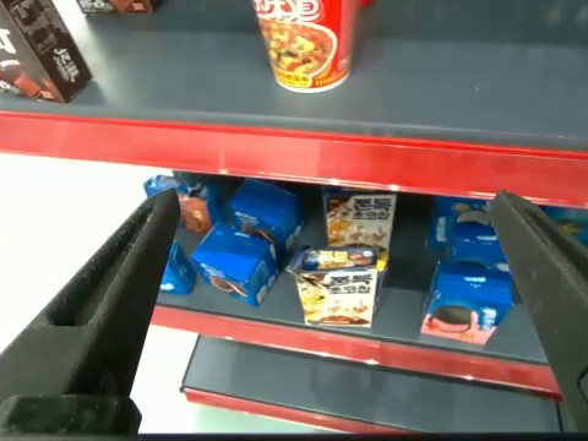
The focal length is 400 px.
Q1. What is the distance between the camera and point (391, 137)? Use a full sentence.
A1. Measured from the camera, point (391, 137) is 29.5 cm away.

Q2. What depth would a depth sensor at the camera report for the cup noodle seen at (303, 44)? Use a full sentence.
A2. The cup noodle seen at (303, 44) is at a depth of 29.4 cm.

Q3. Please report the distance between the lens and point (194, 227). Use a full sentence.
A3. Looking through the camera, point (194, 227) is about 80.0 cm away.

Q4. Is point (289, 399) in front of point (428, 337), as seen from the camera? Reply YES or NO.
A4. NO

